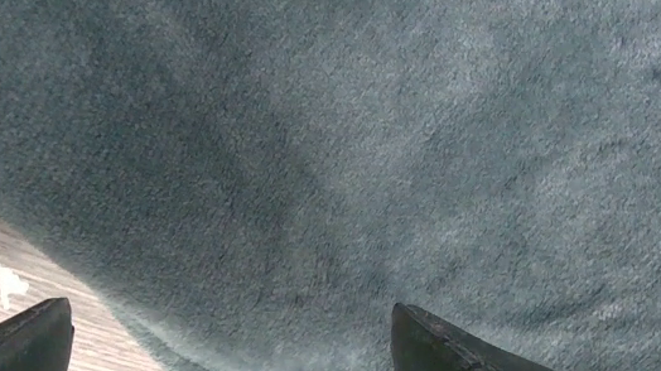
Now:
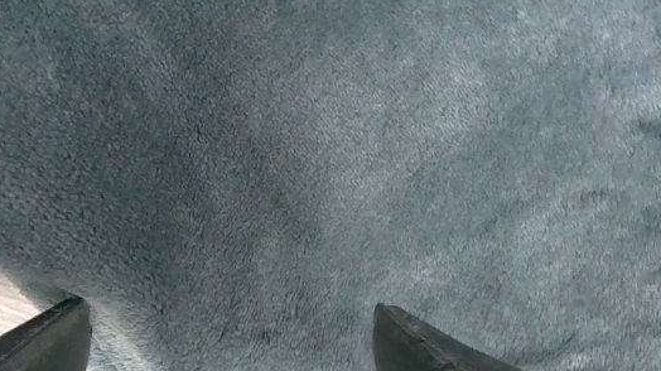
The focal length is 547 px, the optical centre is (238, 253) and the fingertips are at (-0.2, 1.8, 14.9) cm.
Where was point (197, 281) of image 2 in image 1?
[229, 248]
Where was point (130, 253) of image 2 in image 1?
[150, 220]
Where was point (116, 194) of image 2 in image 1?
[140, 170]
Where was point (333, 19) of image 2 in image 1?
out of view
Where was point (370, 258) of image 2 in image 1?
[395, 221]
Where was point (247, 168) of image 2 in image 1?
[273, 141]
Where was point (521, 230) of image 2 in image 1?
[542, 186]
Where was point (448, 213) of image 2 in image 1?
[468, 174]
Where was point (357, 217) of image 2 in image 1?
[379, 183]
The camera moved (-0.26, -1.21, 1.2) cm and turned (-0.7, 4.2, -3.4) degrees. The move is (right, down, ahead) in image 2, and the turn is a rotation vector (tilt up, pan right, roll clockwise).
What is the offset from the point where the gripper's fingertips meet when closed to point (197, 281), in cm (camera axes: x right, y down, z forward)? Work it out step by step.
Same point in image 1: (229, 248)
Lens distortion: small
With the camera's turn undone = (229, 248) rotated by (0.7, -4.2, 3.4) degrees = (189, 240)
Disparity in y = 240 - 281 = -41 px
Pixels from centre = 240 - 253 = -13 px
Depth = (focal length * move down - pixels from centre * move ahead) / disparity = (547 * (-1.21) - (-13) * 1.2) / (-41) = (-661.87 - (-15.6)) / (-41) = -646.27 / (-41) = 15.8 cm
Right of the camera = (x - centre x) * depth / focal length = (197 - 238) * 15.8 / 547 = -1.2 cm
Down from the camera = (y - centre y) * depth / focal length = (281 - 253) * 15.8 / 547 = 0.8 cm
Offset = (right, down, depth) - fingertips = (-1.2, 0.8, 15.8) - (-0.2, 1.8, 14.9) = (-1.0, -1.0, 0.9) cm
Between the fingers? maybe
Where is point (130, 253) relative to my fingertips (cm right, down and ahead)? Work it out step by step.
Same point in image 1: (150, 220)
Lens distortion: small
With the camera's turn undone = (150, 220) rotated by (0.7, -4.2, 3.4) degrees = (111, 206)
Disparity in y = 206 - 253 = -47 px
Pixels from centre = 206 - 253 = -47 px
Depth = (focal length * move down - pixels from centre * move ahead) / disparity = (547 * (-1.21) - (-47) * 1.2) / (-47) = (-661.87 - (-56.4)) / (-47) = -605.47 / (-47) = 12.9 cm
Right of the camera = (x - centre x) * depth / focal length = (130 - 238) * 12.9 / 547 = -2.5 cm
Down from the camera = (y - centre y) * depth / focal length = (253 - 253) * 12.9 / 547 = 0.0 cm
Offset = (right, down, depth) - fingertips = (-2.5, 0.0, 12.9) - (-0.2, 1.8, 14.9) = (-2.3, -1.8, -2.0) cm
Between the fingers? no
